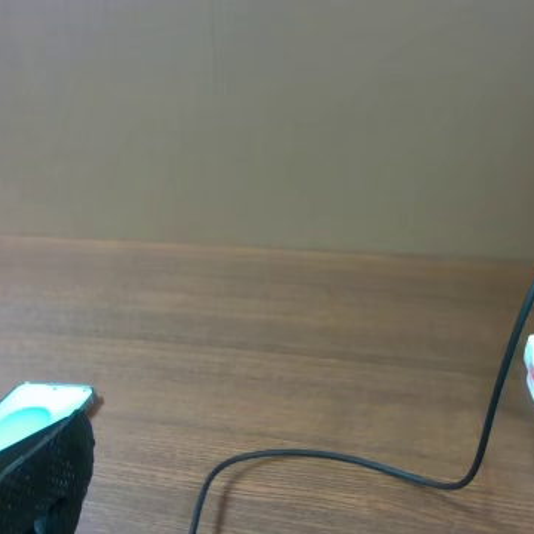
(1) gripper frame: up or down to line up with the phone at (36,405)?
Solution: Down
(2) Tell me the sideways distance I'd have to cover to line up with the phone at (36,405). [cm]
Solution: Left by 22.3 cm
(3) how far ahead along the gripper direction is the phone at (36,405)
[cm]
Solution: 21.4 cm
